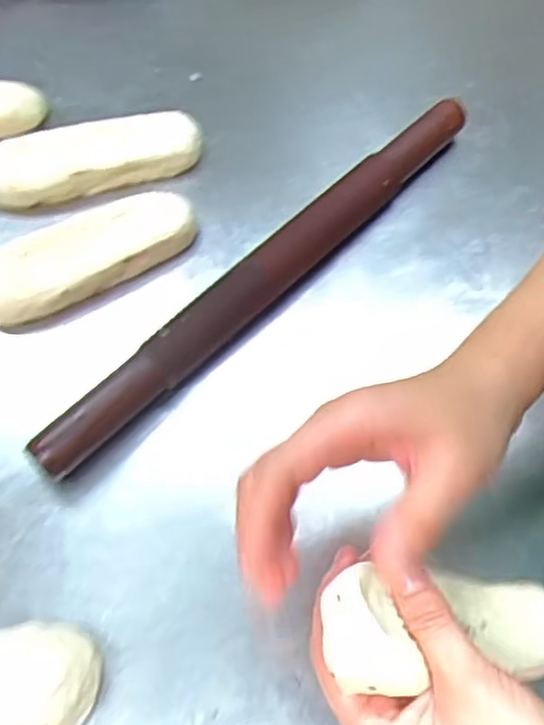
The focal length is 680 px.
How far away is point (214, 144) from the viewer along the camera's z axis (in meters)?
0.545

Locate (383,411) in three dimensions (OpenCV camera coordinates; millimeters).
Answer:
(46, 20, 278)

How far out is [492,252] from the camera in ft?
1.580

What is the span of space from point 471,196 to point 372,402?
28.4cm

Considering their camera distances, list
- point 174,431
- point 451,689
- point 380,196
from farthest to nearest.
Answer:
point 380,196 > point 174,431 > point 451,689

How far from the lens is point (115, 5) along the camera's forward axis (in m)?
0.650

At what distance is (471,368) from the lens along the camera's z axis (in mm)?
306

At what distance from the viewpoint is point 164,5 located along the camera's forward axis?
2.157ft

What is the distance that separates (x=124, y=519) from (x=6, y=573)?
6.7 cm

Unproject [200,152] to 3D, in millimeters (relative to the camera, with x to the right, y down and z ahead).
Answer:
(-55, -163, 530)

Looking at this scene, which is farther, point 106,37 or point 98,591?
point 106,37

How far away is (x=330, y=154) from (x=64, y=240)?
217 millimetres

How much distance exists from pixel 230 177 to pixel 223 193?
0.020 metres

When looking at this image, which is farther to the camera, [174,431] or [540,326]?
[174,431]

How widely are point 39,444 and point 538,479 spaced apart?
29.2 centimetres

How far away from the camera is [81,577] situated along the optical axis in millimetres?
380

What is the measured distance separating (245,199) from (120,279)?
11.2cm

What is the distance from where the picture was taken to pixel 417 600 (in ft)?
0.892

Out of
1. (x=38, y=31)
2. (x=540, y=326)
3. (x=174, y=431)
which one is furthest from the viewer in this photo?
(x=38, y=31)

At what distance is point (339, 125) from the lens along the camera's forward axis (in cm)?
55.4

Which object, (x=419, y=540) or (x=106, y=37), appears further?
(x=106, y=37)

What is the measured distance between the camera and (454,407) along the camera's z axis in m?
0.285

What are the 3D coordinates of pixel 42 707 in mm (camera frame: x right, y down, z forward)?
(-103, 155, 317)
